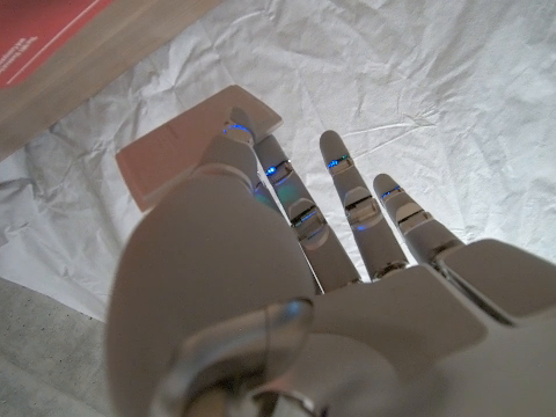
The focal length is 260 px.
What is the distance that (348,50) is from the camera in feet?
1.538

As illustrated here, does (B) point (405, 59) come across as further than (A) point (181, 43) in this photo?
No

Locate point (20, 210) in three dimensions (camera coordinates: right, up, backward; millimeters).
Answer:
(-664, -7, -726)

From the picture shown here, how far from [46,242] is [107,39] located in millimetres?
658

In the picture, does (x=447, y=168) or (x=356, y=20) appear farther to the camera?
(x=447, y=168)

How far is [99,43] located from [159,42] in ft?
0.471

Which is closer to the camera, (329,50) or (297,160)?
(329,50)

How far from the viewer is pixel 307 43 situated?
0.474 m

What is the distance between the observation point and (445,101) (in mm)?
471

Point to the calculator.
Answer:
(196,141)

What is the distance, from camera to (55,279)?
0.822 m

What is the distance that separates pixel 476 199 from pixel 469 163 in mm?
87

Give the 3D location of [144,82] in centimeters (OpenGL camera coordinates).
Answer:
(-25.9, 22.5, -53.9)

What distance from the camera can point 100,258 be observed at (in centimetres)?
79.1

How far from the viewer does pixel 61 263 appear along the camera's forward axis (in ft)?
2.648

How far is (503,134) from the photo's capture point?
1.571ft

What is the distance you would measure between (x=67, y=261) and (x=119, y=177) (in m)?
0.365

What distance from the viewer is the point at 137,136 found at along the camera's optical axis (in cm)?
59.2
